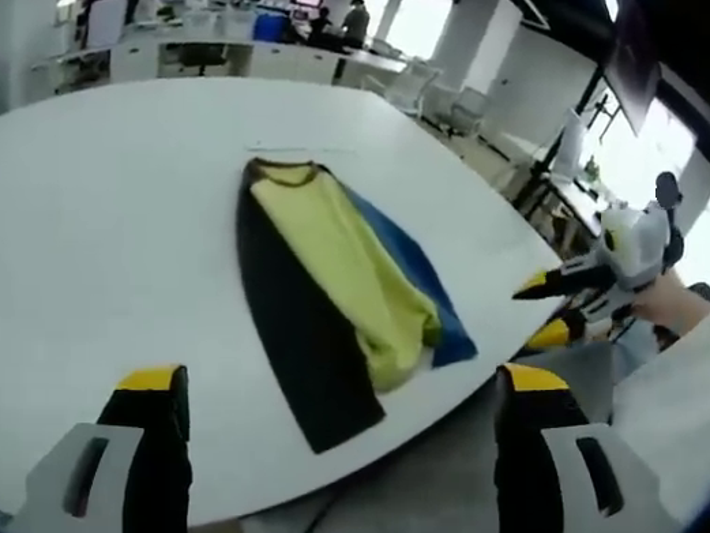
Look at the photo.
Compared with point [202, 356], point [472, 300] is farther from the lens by 19.4 cm.
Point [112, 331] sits 22.4 cm from the camera.
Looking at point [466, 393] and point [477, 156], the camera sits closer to point [466, 393].
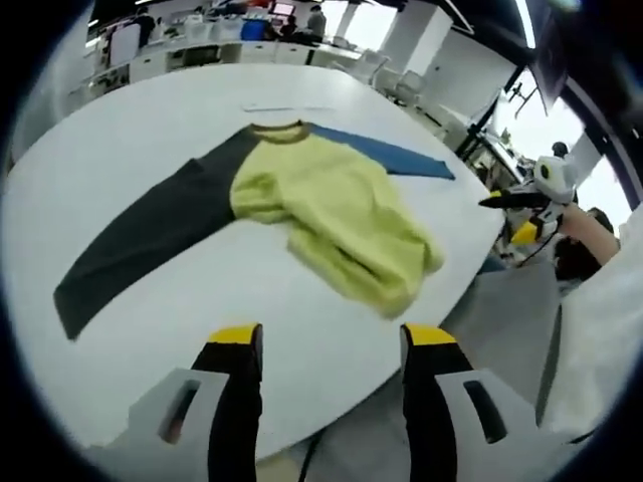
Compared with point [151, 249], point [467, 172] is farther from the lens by 47.4 cm.
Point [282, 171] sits 32.0 cm from the camera.
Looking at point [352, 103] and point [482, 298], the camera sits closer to point [482, 298].
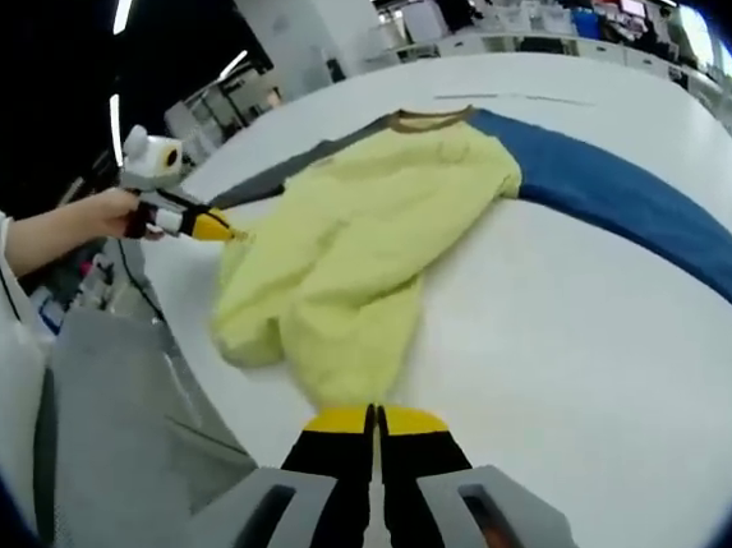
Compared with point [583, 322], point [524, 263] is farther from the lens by 4.0 cm.
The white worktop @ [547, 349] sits 11.9 cm from the camera.
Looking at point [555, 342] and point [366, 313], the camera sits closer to point [555, 342].
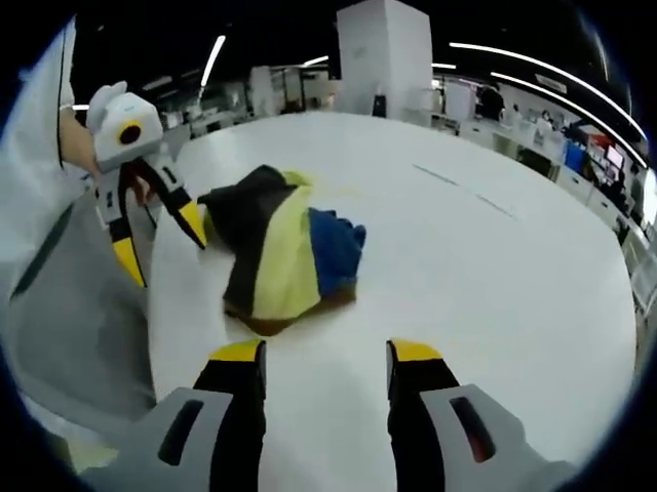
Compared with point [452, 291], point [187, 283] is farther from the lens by 3.4 cm.
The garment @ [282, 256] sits 20.5 cm from the camera.
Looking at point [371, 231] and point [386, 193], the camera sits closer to point [371, 231].
